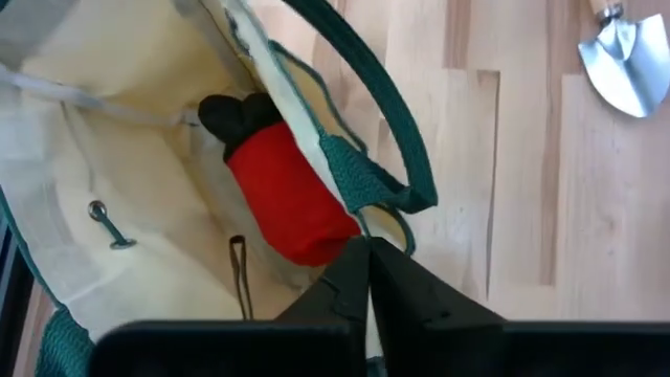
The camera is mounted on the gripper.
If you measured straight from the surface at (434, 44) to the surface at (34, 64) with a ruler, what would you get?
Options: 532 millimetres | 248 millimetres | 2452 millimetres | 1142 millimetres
248 millimetres
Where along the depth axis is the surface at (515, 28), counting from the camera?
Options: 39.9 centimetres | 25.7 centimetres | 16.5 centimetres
25.7 centimetres
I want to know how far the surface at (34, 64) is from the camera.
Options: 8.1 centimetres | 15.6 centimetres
15.6 centimetres
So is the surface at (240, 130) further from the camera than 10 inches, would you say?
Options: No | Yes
No
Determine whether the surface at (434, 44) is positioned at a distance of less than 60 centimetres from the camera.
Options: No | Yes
Yes
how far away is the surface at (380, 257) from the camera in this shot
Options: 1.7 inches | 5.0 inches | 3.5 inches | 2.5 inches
3.5 inches
